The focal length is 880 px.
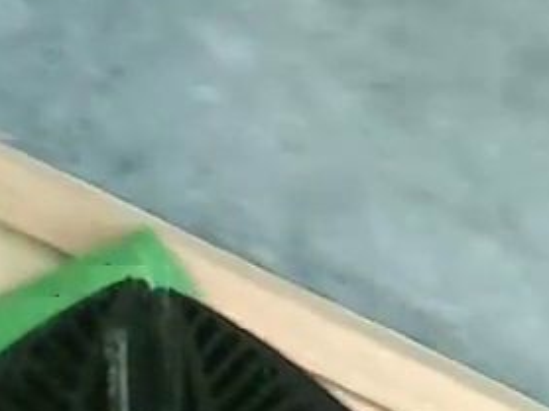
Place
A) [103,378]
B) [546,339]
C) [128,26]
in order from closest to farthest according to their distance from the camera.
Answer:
1. [103,378]
2. [128,26]
3. [546,339]

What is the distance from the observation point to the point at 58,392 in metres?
0.101

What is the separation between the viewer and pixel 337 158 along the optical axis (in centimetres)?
15.2

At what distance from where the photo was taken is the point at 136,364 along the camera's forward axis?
0.369ft

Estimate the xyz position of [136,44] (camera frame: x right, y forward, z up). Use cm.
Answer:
(-2.3, 14.4, 2.7)

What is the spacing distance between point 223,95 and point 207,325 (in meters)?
0.045

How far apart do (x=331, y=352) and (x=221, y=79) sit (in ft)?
0.163

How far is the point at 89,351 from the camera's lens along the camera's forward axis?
10.8cm

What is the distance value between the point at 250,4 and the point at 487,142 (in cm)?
4.6

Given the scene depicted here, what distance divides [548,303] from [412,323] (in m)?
0.024

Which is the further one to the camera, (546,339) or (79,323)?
(546,339)

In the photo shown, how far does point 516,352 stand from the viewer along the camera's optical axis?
164 mm

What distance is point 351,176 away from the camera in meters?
0.153

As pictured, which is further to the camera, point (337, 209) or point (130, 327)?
point (337, 209)

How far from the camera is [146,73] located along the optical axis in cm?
14.6

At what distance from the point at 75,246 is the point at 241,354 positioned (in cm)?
4.7

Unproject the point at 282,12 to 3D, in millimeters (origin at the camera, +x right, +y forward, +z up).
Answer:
(1, 144, 32)

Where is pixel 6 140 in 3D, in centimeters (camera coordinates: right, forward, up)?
(-4.5, 14.7, 1.1)

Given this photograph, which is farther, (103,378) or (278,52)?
(278,52)

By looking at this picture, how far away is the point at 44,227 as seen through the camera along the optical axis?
5.74 inches

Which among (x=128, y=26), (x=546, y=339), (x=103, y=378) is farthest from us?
(x=546, y=339)

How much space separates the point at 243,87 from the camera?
0.484 feet
